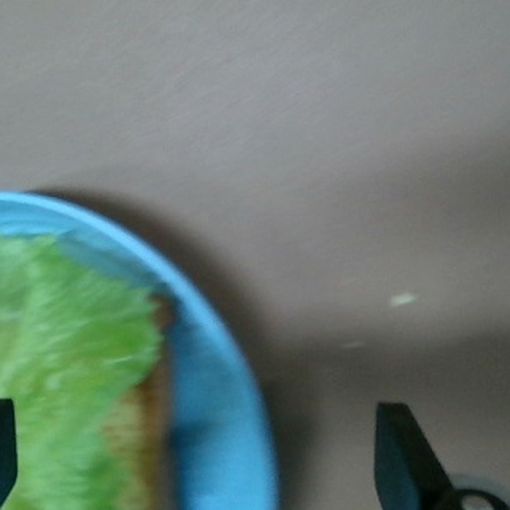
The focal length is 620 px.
[INFO] the lettuce offset above or below gripper aim (wrist camera): Up: 9 millimeters
[INFO] hand lateral shift for the lettuce: Left: 72 millimeters
[INFO] tool tip to the blue plate seen at (226, 472): 76 millimeters
